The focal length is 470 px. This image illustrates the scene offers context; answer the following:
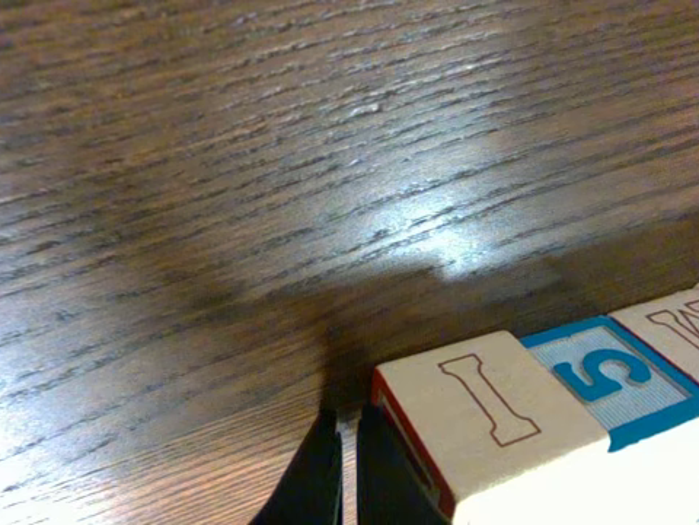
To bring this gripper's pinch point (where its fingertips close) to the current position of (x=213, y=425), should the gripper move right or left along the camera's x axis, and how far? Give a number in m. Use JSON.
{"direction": "left", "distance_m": 0.024}

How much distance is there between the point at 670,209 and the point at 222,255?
0.09m

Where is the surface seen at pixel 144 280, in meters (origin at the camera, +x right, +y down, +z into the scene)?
(-0.028, 0.002, 0.065)

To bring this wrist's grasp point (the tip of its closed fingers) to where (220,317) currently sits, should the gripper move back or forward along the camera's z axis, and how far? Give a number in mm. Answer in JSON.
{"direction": "back", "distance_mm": 23}

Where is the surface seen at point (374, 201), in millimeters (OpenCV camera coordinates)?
(4, -9, 72)

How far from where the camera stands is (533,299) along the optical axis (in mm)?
99

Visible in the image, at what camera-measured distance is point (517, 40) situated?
0.07 metres

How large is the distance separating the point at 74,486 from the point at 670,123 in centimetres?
12.4

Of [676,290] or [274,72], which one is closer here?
[274,72]

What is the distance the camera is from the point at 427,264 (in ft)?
0.27

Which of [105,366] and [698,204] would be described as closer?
[105,366]

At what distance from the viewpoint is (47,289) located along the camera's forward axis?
6.0 centimetres

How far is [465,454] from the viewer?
7.4 centimetres

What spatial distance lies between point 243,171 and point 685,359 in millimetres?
98

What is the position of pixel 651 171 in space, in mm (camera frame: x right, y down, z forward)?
(59, -18, 91)

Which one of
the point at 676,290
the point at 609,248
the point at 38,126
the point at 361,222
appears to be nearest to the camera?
the point at 38,126

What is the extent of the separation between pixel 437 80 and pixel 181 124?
3.4 centimetres

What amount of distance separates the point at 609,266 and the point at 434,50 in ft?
0.22

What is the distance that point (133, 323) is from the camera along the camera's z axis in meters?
0.07

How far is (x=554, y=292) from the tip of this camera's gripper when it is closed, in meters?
0.05

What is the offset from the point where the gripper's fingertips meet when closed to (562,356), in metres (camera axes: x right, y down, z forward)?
(0.045, -0.014, 0.003)

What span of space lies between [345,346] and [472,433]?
2.6 centimetres

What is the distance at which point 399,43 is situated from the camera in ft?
0.20

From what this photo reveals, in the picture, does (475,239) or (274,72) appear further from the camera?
(475,239)

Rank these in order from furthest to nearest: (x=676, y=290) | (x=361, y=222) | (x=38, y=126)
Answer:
(x=676, y=290)
(x=361, y=222)
(x=38, y=126)

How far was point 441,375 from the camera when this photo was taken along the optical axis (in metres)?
0.09

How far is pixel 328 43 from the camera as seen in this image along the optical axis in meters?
0.06
